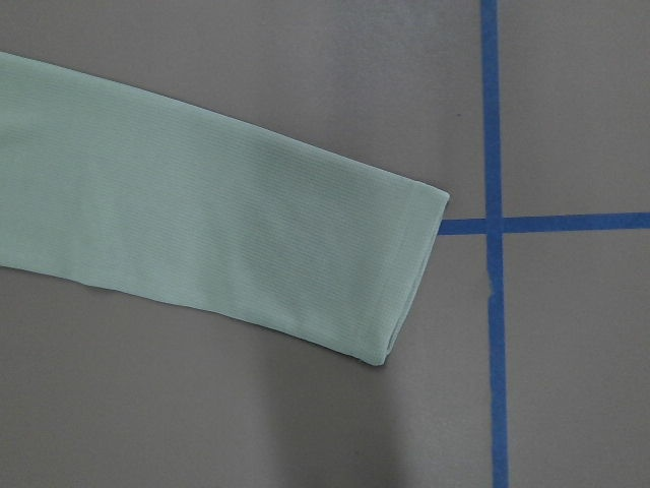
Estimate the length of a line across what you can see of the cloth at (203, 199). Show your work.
Physical span: about 13.7 cm
Edge pixels: (176, 303), (226, 117)
Apparent span = sqrt((226 - 176)^2 + (303 - 117)^2) = 193 px
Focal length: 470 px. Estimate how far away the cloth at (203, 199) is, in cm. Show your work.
Distance from the camera = focal length * physical span / apparent span = 470 * 13.7 / 193 = 33.4 cm
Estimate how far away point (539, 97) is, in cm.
29.5
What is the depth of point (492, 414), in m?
0.309
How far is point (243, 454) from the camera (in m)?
0.338
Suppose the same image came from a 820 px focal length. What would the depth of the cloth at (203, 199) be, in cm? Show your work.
Distance from the camera = focal length * physical span / apparent span = 820 * 13.7 / 193 = 58.2 cm
